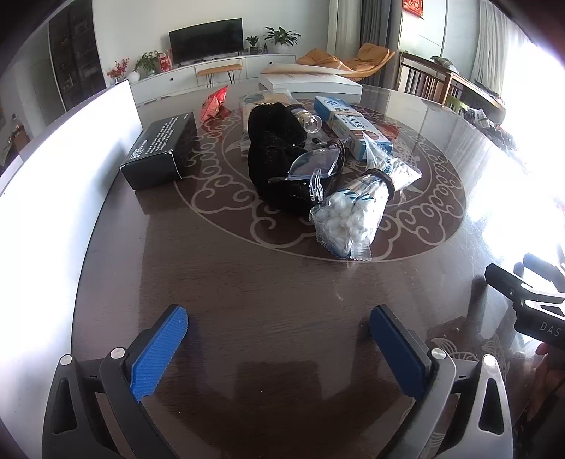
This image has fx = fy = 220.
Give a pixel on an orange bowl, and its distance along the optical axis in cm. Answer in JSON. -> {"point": null, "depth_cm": null}
